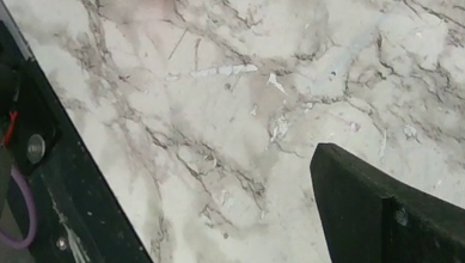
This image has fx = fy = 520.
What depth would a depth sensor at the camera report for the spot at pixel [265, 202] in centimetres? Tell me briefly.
Somewhere near 37.0 cm.
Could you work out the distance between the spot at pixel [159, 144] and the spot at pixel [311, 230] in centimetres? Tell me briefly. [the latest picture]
Just about 14.7 cm.
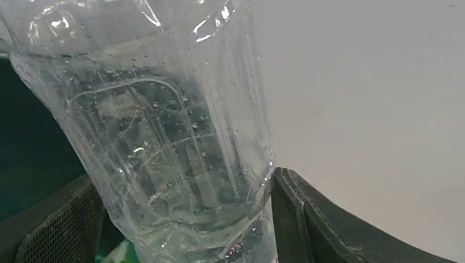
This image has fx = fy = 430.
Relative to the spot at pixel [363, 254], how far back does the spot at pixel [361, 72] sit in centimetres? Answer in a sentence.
The spot at pixel [361, 72] is farther by 45.1 cm.
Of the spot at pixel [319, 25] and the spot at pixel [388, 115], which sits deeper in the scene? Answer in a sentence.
It's the spot at pixel [388, 115].
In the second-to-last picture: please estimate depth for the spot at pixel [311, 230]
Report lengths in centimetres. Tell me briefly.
About 35.0 cm from the camera.
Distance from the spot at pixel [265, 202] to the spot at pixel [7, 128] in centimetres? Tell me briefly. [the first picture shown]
Just about 32.4 cm.
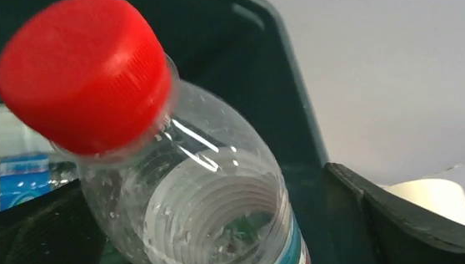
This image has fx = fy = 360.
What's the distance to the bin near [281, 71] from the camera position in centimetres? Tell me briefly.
30.5 cm or so.
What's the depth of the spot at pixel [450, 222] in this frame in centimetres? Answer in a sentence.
I'd estimate 8.6 cm.
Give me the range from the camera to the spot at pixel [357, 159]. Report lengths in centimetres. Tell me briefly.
Close to 85.8 cm.
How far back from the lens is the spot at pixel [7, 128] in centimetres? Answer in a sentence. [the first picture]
The spot at pixel [7, 128] sits about 54.5 cm away.
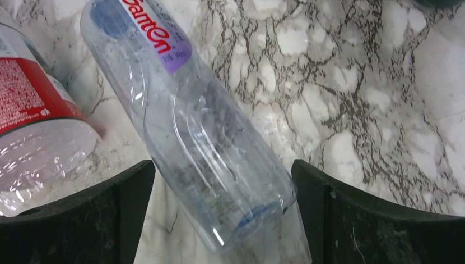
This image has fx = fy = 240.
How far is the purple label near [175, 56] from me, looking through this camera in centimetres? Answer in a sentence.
I'd say 12.2 cm.
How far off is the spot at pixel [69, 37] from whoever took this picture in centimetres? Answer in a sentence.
It's about 20.3 cm away.
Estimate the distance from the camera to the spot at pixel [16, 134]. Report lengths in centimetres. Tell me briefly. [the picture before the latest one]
34.2 cm or so.
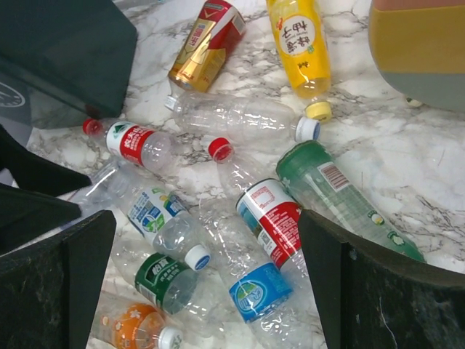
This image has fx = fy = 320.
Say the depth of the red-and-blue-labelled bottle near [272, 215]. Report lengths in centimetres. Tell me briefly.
35.0 cm from the camera.
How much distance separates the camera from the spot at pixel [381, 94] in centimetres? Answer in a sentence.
The spot at pixel [381, 94] sits about 39.8 cm away.
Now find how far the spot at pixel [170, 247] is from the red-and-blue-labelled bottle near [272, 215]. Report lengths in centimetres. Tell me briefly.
14.5 cm
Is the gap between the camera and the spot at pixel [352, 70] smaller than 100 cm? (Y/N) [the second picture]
Y.
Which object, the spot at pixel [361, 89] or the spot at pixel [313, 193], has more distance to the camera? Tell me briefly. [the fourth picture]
Farther: the spot at pixel [361, 89]
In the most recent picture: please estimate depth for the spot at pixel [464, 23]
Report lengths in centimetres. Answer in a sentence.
The spot at pixel [464, 23] sits about 22.8 cm away.
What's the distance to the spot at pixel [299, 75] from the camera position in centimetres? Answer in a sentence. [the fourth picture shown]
The depth is 16.6 cm.
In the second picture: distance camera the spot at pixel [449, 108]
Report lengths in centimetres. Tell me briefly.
59.1 cm.
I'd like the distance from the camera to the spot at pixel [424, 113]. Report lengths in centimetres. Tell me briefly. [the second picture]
About 59.1 cm.
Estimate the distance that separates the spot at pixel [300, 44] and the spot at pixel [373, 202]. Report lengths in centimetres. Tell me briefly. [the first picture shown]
About 26.8 cm.
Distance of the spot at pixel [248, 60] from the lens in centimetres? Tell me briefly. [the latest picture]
About 50.6 cm.
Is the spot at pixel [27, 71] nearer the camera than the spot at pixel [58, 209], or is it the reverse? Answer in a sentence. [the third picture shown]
I'd say the spot at pixel [27, 71].
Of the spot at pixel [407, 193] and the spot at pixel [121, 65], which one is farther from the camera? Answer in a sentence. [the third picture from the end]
My answer is the spot at pixel [407, 193].
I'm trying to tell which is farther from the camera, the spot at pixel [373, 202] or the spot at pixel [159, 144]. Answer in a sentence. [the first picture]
My answer is the spot at pixel [159, 144].
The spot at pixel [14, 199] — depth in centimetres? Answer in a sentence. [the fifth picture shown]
It's 25.6 cm away.
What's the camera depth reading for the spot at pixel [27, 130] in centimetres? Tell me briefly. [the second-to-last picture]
Close to 12.2 cm.
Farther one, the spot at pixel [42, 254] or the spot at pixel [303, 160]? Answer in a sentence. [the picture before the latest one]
That's the spot at pixel [303, 160].
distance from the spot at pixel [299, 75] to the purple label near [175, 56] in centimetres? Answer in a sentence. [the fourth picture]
That's roughly 8.6 cm.
